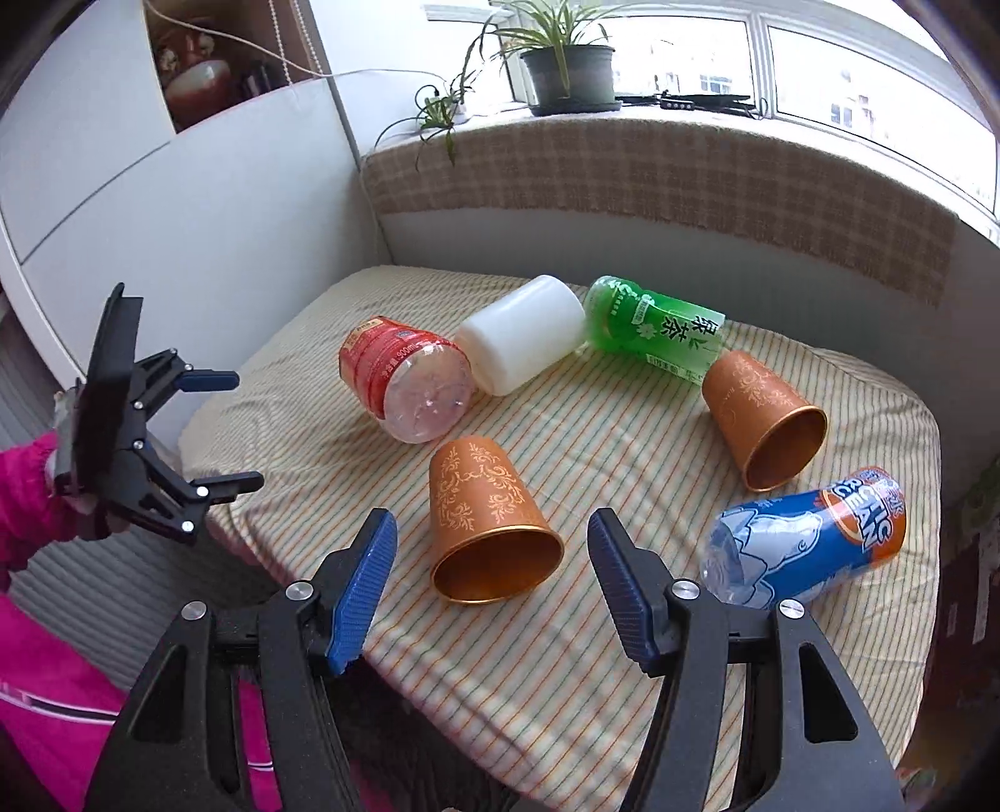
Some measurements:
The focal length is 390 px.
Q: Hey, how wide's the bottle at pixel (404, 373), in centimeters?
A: 7.5 centimeters
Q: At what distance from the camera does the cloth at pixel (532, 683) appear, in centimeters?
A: 17.2 centimeters
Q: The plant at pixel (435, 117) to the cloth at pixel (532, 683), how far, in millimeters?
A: 643 millimeters
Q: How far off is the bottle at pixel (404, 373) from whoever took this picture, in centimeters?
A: 25.8 centimeters
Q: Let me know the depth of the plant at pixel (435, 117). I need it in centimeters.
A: 43.1 centimeters
